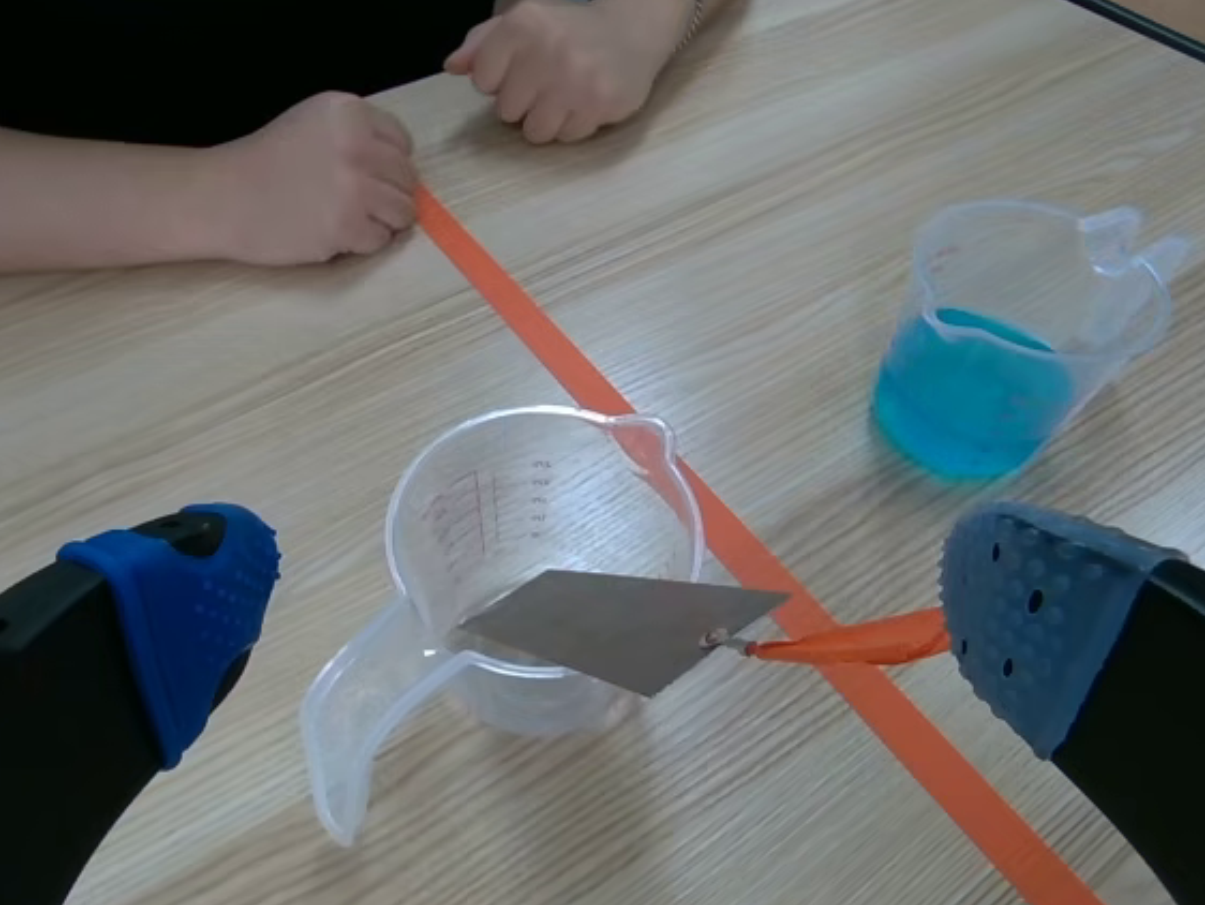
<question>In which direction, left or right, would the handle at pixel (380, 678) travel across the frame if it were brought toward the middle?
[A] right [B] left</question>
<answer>A</answer>
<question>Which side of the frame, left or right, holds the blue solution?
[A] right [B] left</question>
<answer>A</answer>
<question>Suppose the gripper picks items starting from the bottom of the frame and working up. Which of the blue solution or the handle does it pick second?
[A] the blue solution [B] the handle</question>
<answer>A</answer>
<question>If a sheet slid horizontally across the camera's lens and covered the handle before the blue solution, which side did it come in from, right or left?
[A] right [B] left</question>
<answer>B</answer>
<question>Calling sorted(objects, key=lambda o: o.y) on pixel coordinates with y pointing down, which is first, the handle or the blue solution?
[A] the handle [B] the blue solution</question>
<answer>B</answer>
